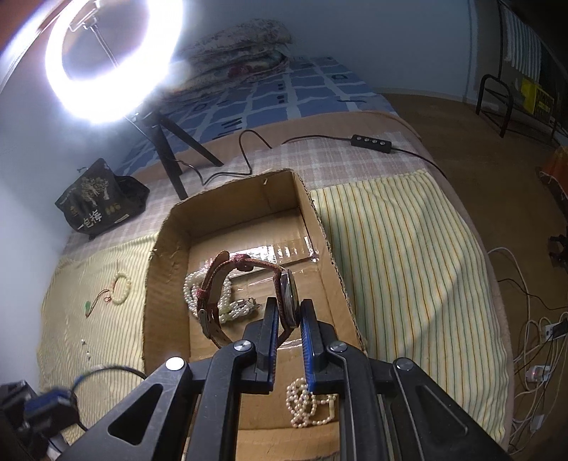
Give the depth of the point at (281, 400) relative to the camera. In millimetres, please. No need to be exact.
158 mm
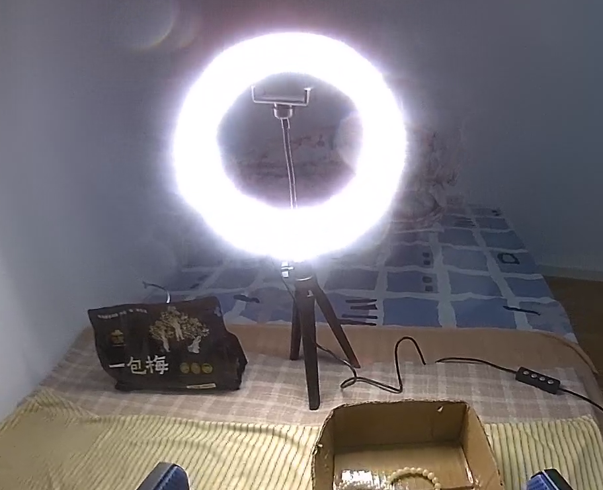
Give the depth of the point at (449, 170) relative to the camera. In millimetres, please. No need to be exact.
1173 mm
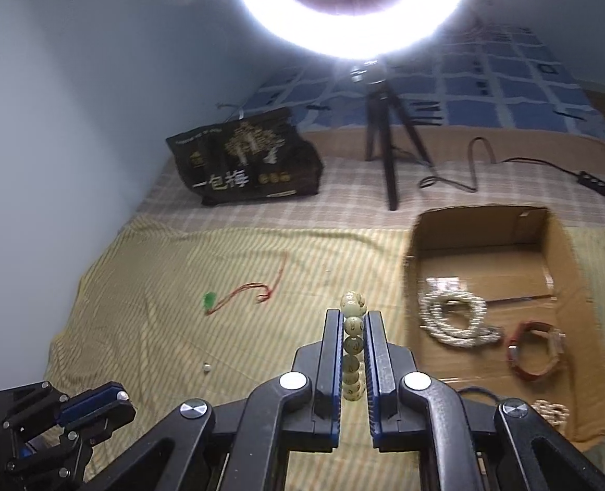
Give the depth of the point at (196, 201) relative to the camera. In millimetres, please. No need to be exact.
594 mm
